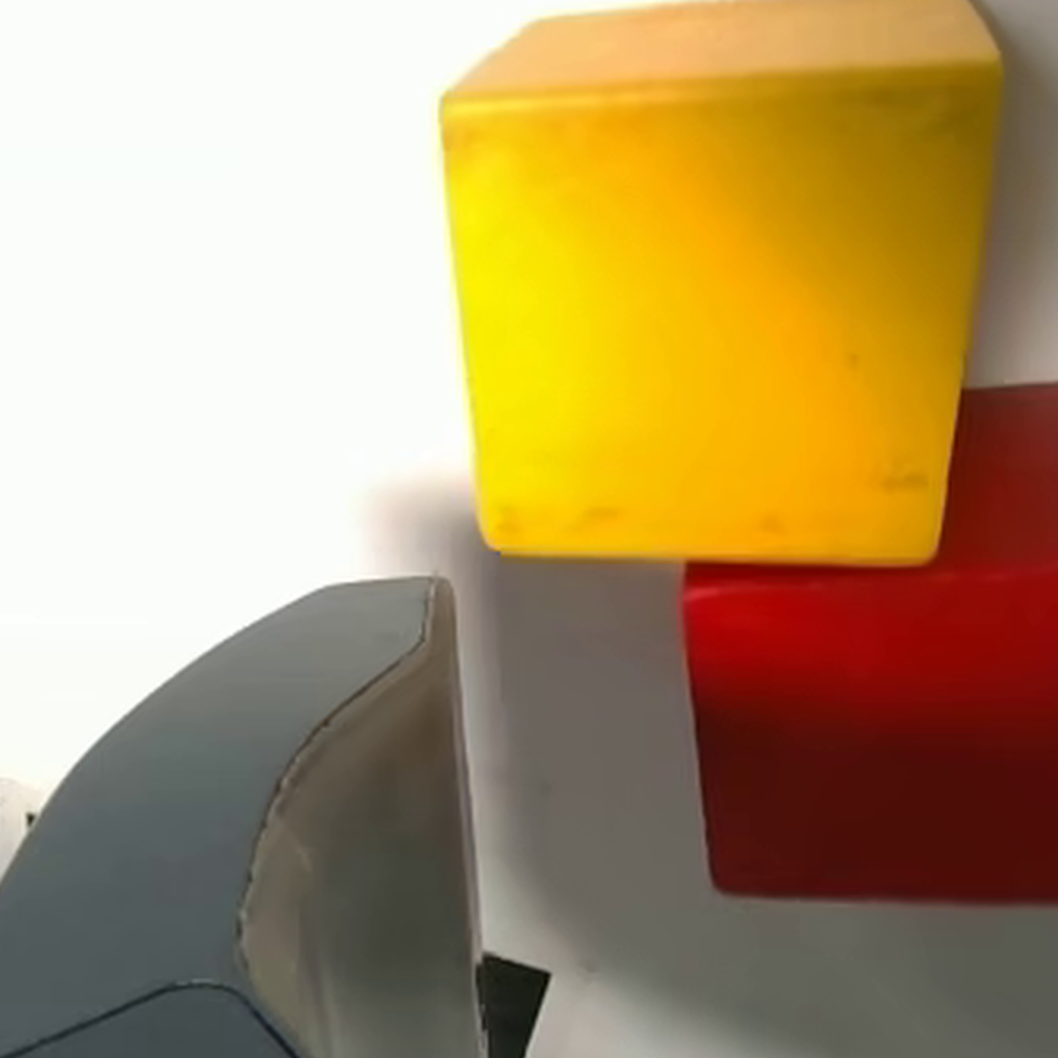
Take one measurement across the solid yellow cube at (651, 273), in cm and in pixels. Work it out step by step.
Actual span ≈ 4.0 cm
Opposite edges: (458, 273), (977, 273)
Span in pixels = 977 − 458 = 519 px
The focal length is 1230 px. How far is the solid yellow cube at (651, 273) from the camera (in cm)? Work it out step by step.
Depth = focal length × actual span / span in pixels = 1230 × 4.0 / 519 = 9.5 cm
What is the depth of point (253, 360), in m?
0.156
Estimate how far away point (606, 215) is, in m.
0.096
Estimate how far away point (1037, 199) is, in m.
0.123
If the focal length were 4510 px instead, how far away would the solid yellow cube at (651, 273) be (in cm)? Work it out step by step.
Depth = focal length × actual span / span in pixels = 4510 × 4.0 / 519 = 34.8 cm
